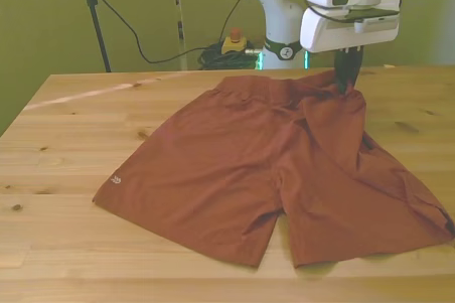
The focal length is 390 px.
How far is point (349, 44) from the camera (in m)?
0.706
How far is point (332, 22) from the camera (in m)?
0.675
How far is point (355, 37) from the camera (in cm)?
70.4
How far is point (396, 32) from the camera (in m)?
0.736
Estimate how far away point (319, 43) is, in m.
0.678
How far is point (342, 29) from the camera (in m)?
0.686
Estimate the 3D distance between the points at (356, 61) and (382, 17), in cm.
9.0
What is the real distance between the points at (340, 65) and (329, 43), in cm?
7.1
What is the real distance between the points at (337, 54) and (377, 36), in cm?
7.8
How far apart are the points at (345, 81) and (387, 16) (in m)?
0.136
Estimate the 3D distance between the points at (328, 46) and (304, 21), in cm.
6.1
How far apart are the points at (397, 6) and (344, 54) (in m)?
0.127
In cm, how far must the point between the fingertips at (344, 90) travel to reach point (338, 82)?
2.1
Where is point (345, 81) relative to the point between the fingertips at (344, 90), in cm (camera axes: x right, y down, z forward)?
-0.5, -1.7, -2.4
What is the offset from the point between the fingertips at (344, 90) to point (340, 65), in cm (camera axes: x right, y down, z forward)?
-1.7, -4.5, -3.1
